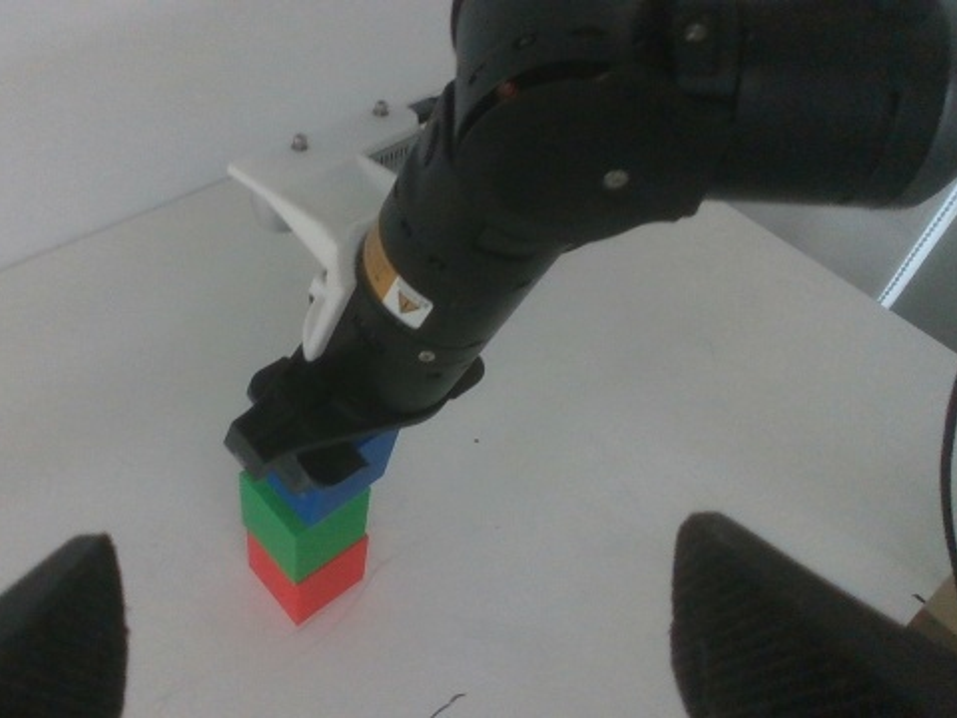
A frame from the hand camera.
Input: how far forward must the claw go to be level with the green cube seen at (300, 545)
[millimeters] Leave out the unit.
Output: 298
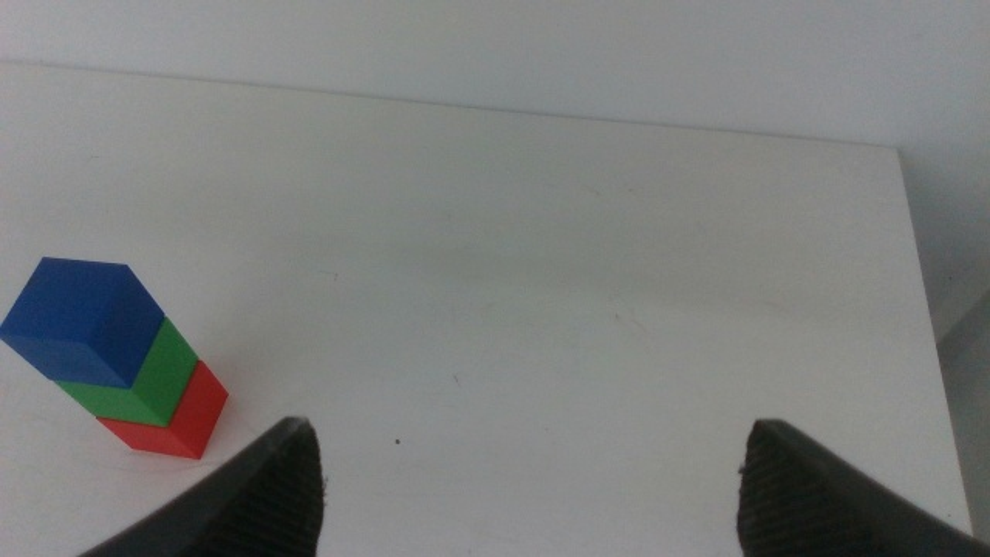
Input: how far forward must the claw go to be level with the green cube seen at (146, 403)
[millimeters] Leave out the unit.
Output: 258
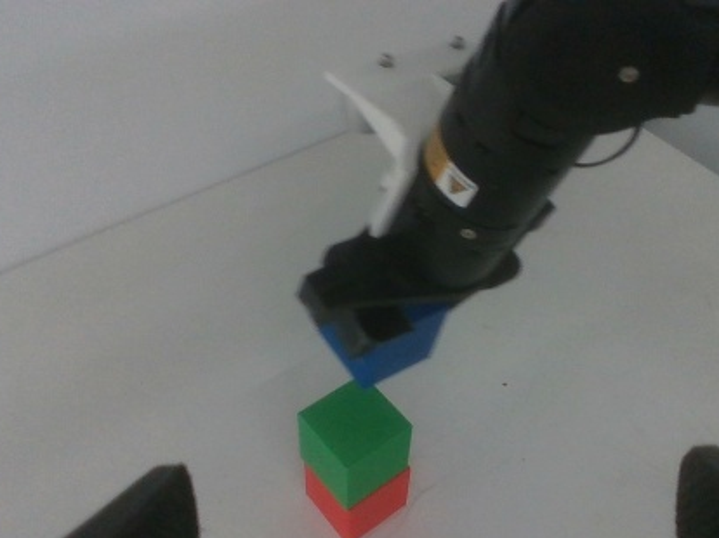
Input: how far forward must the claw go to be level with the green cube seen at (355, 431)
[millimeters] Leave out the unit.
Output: 312
